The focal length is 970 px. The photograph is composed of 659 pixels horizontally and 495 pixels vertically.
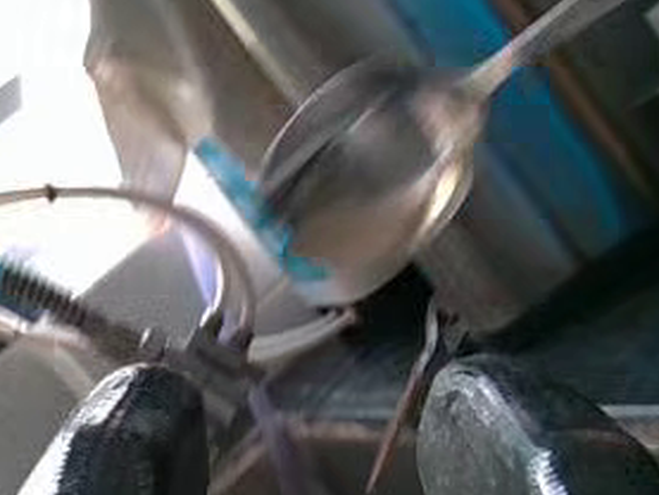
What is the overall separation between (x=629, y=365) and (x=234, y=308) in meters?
0.20

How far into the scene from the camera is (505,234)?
1.310 feet

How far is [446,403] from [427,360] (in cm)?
35.8

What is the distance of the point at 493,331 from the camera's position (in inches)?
16.16

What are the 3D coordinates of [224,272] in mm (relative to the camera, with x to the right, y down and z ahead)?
(-53, 13, 479)

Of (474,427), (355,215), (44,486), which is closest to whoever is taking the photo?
(44,486)

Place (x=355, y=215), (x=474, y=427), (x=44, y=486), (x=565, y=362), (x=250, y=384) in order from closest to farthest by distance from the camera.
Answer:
1. (x=44, y=486)
2. (x=474, y=427)
3. (x=355, y=215)
4. (x=565, y=362)
5. (x=250, y=384)

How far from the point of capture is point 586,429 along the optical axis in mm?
78

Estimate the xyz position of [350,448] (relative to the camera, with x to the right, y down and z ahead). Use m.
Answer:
(0.011, 0.102, 0.481)

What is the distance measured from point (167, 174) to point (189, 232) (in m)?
0.09

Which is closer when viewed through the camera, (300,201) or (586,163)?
(300,201)

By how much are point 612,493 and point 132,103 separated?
0.49 meters

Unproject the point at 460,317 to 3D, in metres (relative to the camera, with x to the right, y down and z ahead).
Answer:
(0.056, 0.031, 0.421)

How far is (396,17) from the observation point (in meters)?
0.39

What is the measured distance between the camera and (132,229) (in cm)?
61.1

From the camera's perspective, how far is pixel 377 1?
389mm

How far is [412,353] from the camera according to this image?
1.602 feet

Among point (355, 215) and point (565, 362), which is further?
point (565, 362)

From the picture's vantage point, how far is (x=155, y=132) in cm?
56.4

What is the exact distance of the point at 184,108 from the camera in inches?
20.82

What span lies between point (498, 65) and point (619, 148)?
21.0 cm

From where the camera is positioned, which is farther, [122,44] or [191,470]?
[122,44]

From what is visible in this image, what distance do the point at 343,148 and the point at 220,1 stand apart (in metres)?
0.21
